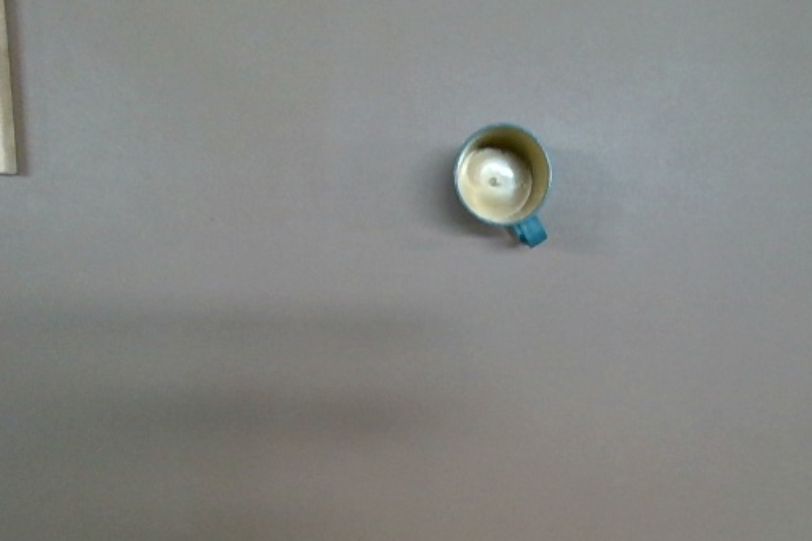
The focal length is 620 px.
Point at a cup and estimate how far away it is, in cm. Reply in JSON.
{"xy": [503, 166], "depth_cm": 58.8}
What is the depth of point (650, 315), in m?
0.627
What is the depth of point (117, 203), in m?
0.597
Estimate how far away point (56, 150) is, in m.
0.587
